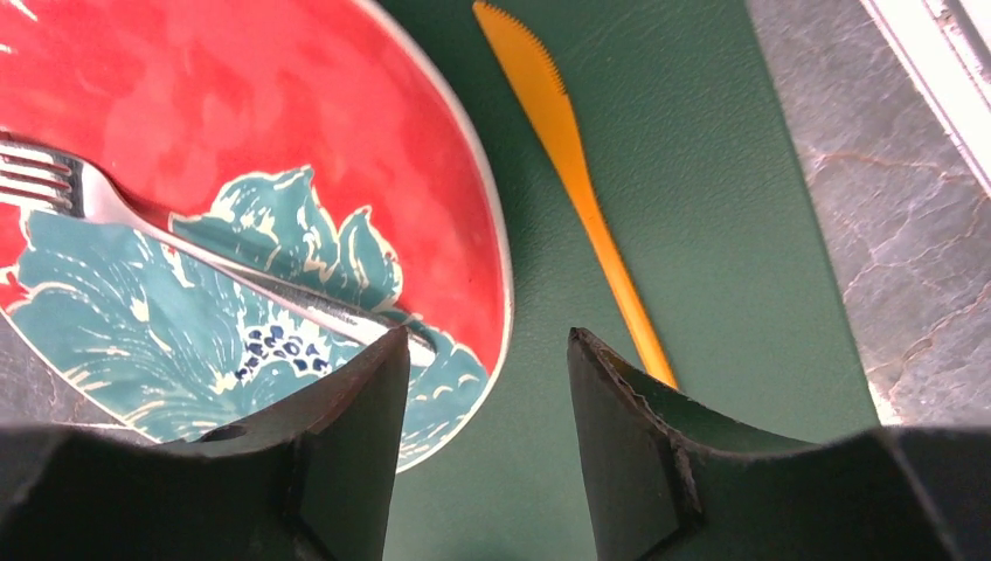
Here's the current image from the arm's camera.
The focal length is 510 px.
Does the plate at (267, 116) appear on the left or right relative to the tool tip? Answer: left
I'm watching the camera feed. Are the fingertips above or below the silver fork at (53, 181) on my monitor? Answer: below
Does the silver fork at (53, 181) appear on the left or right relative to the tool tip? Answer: left
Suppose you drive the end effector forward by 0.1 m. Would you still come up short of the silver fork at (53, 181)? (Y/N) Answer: N
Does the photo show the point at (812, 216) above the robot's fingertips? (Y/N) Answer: Y
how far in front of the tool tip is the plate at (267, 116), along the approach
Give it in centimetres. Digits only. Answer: 6.8
